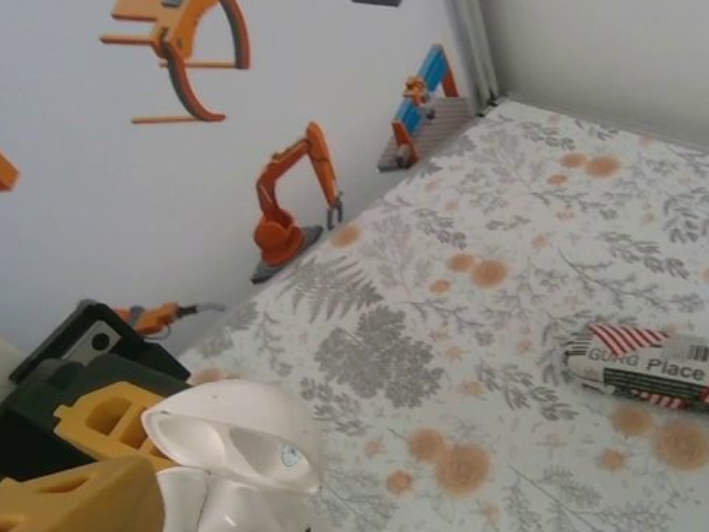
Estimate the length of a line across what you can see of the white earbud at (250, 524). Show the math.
Real size ≈ 1.7 cm
Opposite edges: (199, 524), (282, 524)
Size in pixels = 282 − 199 = 83 px
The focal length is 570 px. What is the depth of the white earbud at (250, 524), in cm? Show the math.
Depth = focal length × real size ÷ size in pixels = 570 × 1.7 ÷ 83 = 11.7 cm
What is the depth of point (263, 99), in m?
0.698
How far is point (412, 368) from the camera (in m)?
0.563
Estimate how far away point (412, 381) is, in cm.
55.1
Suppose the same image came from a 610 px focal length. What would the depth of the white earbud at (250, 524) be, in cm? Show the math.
Depth = focal length × real size ÷ size in pixels = 610 × 1.7 ÷ 83 = 12.5 cm
